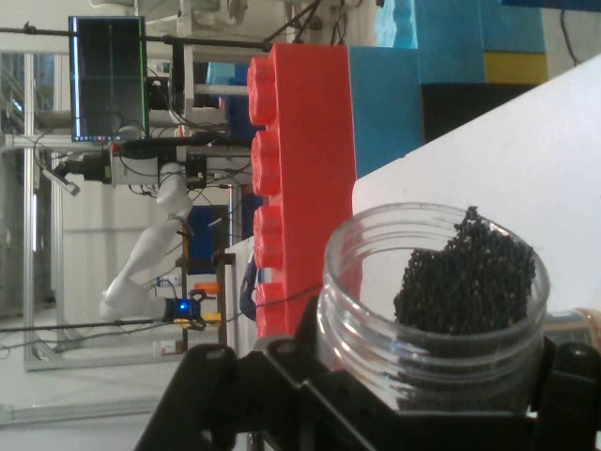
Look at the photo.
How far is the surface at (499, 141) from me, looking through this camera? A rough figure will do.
45 cm
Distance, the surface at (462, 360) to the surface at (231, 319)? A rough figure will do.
204 cm
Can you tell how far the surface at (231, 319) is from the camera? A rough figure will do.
212 cm
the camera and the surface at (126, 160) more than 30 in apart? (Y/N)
Y
